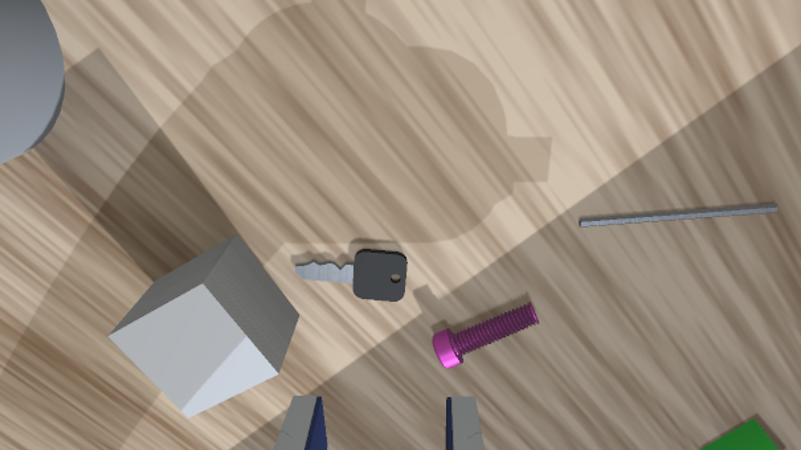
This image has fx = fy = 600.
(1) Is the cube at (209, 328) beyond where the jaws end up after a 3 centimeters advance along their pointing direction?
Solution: Yes
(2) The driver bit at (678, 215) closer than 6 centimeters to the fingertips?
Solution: No
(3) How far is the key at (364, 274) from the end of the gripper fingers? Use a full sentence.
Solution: The Euclidean distance from the gripper fingertips to the key at (364, 274) is 10.4 centimeters.
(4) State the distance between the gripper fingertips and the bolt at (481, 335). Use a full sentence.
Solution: The distance separating the bolt at (481, 335) from the fingertips is 10.5 centimeters.
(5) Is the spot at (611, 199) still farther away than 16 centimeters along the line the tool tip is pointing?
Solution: No
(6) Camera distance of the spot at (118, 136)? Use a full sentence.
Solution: The z-distance from the camera to the spot at (118, 136) is 20.7 centimeters.
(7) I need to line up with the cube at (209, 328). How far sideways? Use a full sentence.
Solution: The sideways correction needed to align the end effector with the cube at (209, 328) is 6.3 centimeters to the left.
